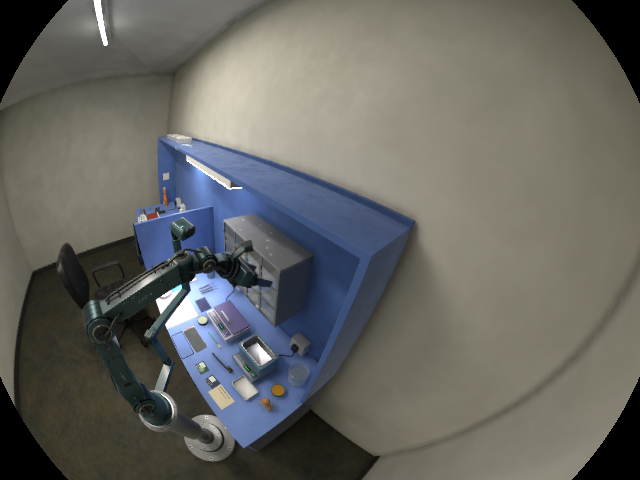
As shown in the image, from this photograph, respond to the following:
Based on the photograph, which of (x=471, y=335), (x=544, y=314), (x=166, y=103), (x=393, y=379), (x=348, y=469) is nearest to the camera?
(x=544, y=314)

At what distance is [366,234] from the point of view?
40.0cm

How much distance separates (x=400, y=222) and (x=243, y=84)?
3.291ft

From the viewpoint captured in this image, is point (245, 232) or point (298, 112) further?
point (245, 232)

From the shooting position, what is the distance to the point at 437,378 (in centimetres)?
53.7

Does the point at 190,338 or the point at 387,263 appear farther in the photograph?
the point at 190,338

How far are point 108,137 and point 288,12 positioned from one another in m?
2.85

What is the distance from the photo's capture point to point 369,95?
47.3 cm

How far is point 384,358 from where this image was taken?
675 mm

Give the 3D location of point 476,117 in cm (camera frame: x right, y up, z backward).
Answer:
(35.1, 27.5, -32.1)

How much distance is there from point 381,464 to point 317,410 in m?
0.65

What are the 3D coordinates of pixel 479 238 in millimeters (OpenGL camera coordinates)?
(376, 4, -395)

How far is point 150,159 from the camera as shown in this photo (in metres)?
2.17

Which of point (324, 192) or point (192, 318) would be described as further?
point (192, 318)

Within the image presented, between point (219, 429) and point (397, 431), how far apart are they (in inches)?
45.80

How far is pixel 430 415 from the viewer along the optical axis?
57.5 cm

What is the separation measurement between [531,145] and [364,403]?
47.60 inches

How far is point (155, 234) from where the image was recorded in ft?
3.38

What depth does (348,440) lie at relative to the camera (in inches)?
41.84

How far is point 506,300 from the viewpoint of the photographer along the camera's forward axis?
36.4 cm

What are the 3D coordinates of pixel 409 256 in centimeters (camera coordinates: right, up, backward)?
(24.3, -4.5, -53.3)

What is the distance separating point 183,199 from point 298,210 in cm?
206.2

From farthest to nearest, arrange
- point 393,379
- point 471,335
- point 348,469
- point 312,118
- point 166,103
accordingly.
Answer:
point 166,103 > point 348,469 > point 393,379 > point 312,118 > point 471,335
